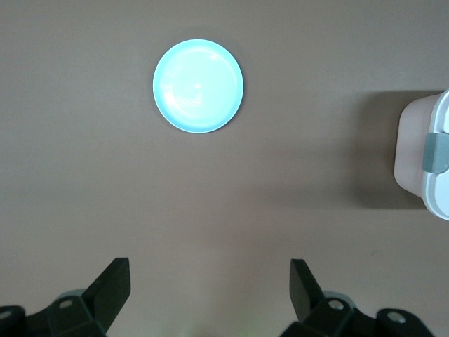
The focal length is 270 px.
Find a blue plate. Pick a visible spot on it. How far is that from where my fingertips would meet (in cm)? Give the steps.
Where the fingertips would meet: pixel (209, 274), depth ≈ 16.4 cm
Blue plate: pixel (198, 78), depth ≈ 56.5 cm
Forward = object depth - fingertip depth = 56.5 - 16.4 = 40.1 cm
Right of the fingertips ≈ -4.7 cm
Down from the fingertips ≈ -25.5 cm
Distance = sqrt(forward^2 + right^2 + down^2) = sqrt(40.1^2 + (-4.7)^2 + (-25.5)^2) = 47.8 cm
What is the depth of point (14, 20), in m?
0.55
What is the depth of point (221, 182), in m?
0.61
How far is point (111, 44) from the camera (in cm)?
55.9
